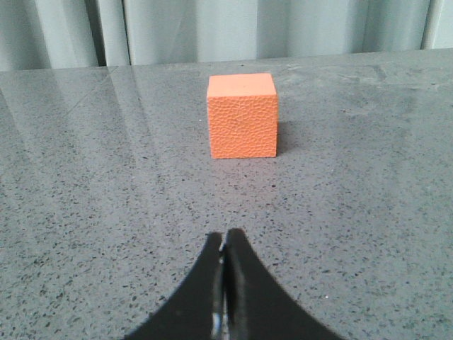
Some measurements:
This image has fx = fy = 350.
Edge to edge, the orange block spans 6.1 cm.
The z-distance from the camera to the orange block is 29.4 cm.
